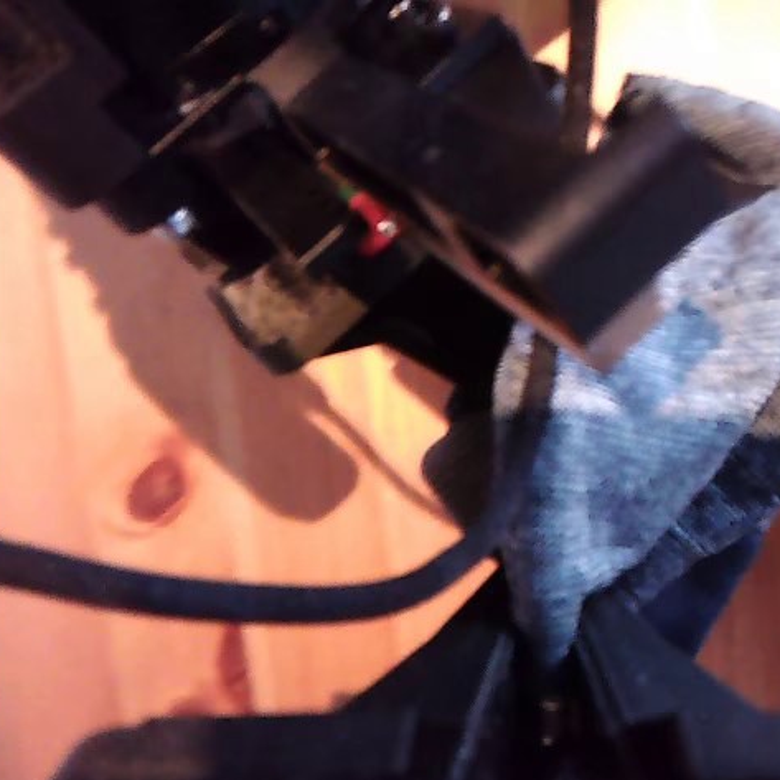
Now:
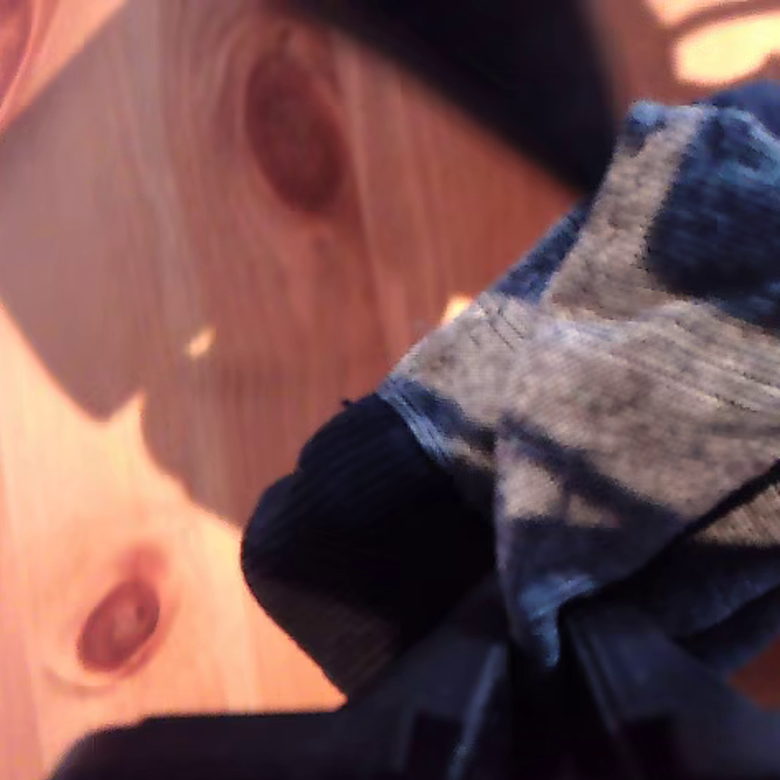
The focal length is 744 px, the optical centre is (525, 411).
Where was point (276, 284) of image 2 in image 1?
hidden
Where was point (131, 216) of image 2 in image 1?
hidden
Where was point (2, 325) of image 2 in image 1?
[65, 256]
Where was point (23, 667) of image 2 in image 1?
[85, 512]
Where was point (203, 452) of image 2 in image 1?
[218, 369]
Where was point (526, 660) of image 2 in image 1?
on the gripper
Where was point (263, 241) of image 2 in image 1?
hidden
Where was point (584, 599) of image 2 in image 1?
on the gripper
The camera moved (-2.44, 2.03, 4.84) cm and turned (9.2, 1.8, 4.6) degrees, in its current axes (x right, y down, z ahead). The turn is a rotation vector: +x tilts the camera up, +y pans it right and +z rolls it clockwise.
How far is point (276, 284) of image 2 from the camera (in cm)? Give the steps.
Same point in image 1: hidden, so can't triangulate
Estimated depth ≈ 15.4 cm
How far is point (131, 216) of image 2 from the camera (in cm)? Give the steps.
Same point in image 1: hidden, so can't triangulate
Estimated depth ≈ 16.2 cm
